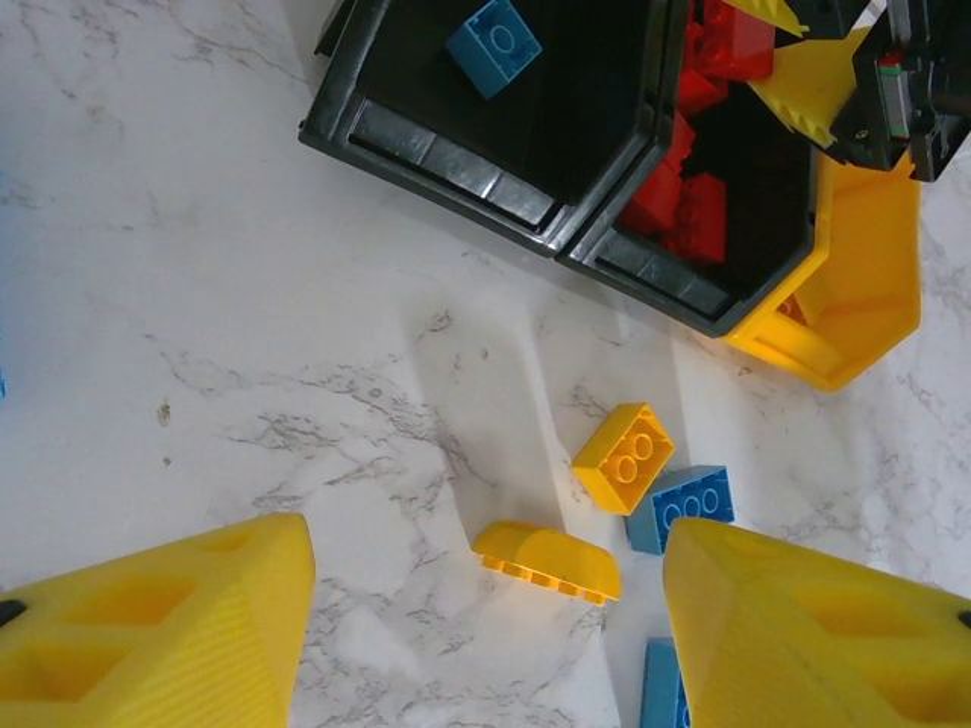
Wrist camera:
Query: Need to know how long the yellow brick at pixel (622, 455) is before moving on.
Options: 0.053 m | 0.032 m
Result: 0.053 m
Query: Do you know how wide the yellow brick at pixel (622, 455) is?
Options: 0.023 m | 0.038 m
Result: 0.038 m
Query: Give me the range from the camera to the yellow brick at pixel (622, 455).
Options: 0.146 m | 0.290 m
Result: 0.290 m
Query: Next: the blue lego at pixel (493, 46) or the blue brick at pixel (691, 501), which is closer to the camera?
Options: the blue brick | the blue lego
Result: the blue lego
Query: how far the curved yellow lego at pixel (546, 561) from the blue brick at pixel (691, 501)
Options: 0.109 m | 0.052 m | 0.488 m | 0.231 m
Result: 0.109 m
